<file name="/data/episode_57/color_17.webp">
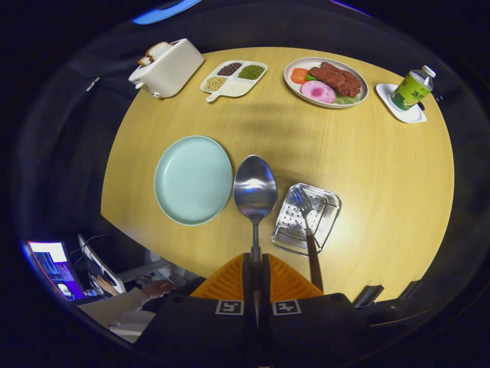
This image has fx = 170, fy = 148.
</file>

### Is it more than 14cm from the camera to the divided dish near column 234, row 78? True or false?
True

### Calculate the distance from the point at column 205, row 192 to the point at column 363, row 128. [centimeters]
~37.3cm

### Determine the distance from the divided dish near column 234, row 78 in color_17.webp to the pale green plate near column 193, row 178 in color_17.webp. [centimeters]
~31.2cm

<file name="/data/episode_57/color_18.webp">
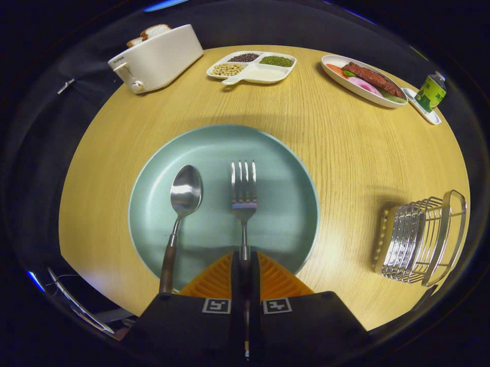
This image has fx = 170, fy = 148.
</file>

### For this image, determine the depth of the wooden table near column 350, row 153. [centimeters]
~17.9cm

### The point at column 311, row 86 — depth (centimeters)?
~22.6cm

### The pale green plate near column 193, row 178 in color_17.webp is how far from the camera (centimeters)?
~35.6cm

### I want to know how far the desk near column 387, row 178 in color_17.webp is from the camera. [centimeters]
~24.4cm

